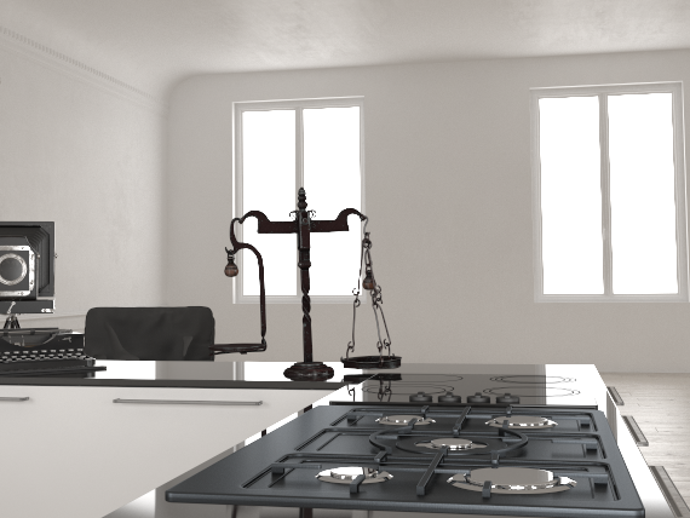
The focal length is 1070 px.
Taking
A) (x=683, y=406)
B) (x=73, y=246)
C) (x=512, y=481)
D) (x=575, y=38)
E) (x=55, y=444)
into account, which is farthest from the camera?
(x=575, y=38)

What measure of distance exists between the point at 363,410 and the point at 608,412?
0.44 m

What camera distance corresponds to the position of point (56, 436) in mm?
2684

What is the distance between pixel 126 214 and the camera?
41.3 feet

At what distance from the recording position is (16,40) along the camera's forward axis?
988cm

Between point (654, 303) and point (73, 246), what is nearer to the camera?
point (73, 246)

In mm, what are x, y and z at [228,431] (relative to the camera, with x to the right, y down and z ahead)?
(-284, 417, 2602)

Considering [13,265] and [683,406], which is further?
[683,406]

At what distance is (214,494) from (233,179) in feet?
41.9

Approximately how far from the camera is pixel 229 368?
2.95m

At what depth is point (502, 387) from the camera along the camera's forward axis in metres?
2.33

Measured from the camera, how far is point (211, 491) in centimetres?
121

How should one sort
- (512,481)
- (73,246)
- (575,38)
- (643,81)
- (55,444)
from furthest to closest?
(643,81) → (575,38) → (73,246) → (55,444) → (512,481)

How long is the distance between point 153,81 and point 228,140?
1261mm

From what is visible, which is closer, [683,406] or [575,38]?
[683,406]

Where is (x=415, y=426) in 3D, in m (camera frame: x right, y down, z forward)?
(0.12, 0.27, 1.77)

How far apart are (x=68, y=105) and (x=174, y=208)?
3.14m

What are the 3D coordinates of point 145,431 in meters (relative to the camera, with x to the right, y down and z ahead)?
(-0.49, 0.42, 2.64)

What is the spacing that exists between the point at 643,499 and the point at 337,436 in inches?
22.8

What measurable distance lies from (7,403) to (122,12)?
8.46 m

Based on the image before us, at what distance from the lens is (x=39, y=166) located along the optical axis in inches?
409

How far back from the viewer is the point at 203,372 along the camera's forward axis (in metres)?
2.84

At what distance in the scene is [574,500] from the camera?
46.3 inches
